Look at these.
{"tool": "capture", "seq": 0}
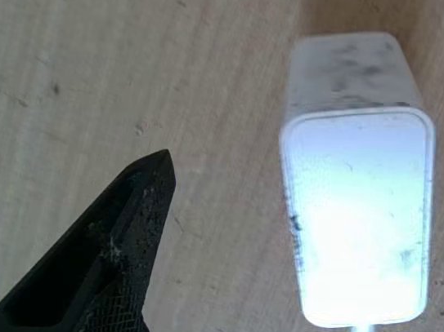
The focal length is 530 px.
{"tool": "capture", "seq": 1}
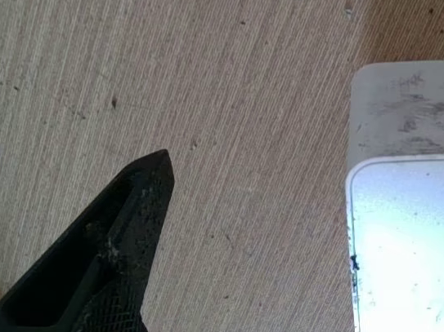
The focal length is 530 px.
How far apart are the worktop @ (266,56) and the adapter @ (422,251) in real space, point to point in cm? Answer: 7.4 cm
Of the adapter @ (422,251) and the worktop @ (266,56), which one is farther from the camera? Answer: the worktop
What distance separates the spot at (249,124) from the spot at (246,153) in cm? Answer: 0.8 cm
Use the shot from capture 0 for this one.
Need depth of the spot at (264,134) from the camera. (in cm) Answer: 15.2 cm
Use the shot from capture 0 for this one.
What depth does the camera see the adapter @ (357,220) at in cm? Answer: 9.8 cm
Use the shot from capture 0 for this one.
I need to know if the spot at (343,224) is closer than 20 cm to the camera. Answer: yes
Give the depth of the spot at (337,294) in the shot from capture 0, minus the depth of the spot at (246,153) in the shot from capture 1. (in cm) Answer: -4.5 cm
